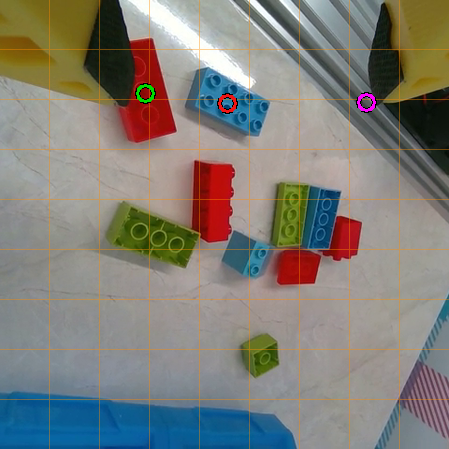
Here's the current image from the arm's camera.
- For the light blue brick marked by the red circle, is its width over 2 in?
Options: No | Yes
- No
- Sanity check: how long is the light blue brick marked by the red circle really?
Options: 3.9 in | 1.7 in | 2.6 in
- 2.6 in
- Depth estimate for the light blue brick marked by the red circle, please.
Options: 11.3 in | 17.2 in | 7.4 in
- 11.3 in
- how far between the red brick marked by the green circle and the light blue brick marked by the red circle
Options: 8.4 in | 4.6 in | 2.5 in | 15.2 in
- 2.5 in
